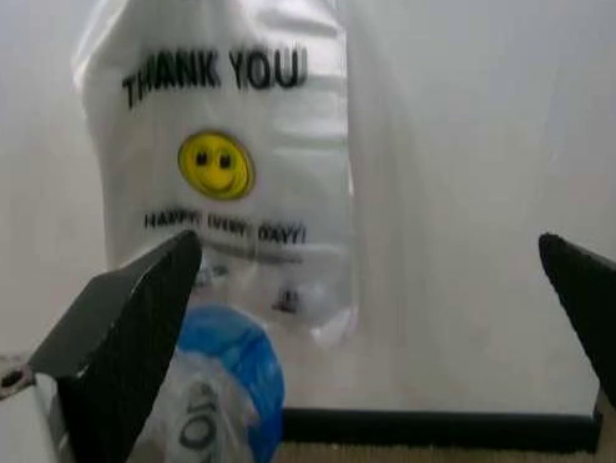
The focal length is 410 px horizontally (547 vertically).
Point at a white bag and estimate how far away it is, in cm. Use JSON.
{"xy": [211, 59], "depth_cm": 45.1}
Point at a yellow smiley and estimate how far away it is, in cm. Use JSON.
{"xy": [217, 166], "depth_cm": 48.0}
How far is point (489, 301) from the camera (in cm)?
53.8
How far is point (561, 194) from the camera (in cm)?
48.2
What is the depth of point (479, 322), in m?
0.549
